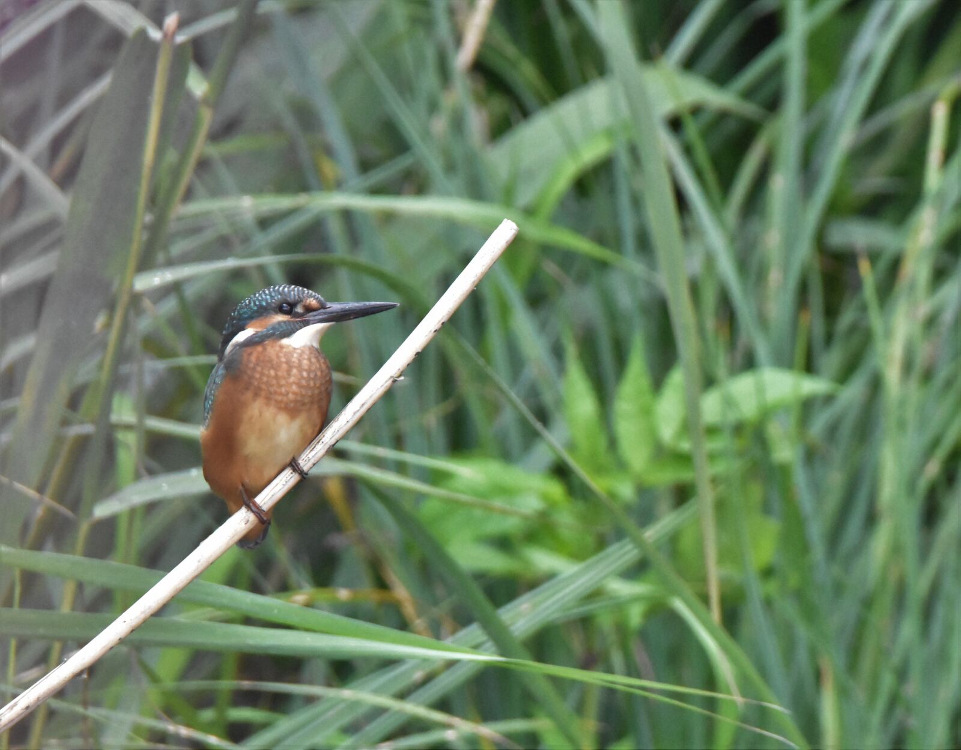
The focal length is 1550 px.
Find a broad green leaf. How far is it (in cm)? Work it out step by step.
Position in the image: (635, 413)
Endpoints: (635, 338), (635, 478)
Apparent size = 478 − 338 = 140 px
Real size ≈ 7.0 cm
Depth = focal length × real size / apparent size = 1550 × 7.0 / 140 = 77.5 cm
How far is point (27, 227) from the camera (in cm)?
75.8
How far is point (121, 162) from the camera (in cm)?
46.3
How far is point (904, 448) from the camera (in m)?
0.83
